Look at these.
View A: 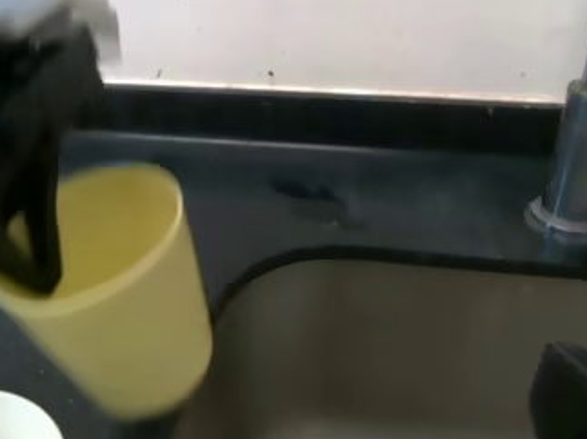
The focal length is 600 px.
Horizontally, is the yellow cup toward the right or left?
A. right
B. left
B
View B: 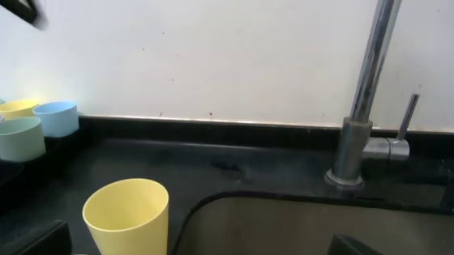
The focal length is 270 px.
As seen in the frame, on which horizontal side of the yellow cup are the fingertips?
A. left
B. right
B
